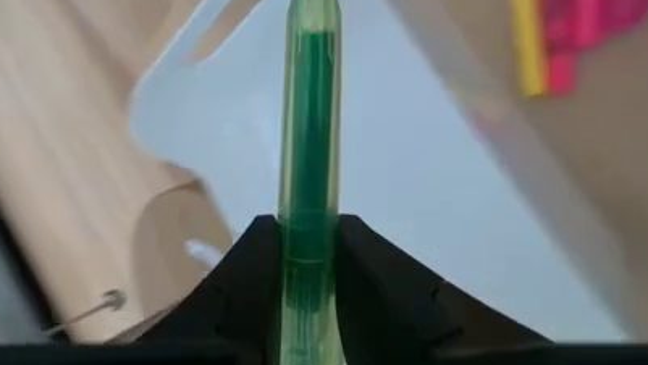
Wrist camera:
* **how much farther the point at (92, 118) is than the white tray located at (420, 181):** 5.4 in
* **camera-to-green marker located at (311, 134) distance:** 3.8 in
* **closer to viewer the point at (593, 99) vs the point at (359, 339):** the point at (359, 339)
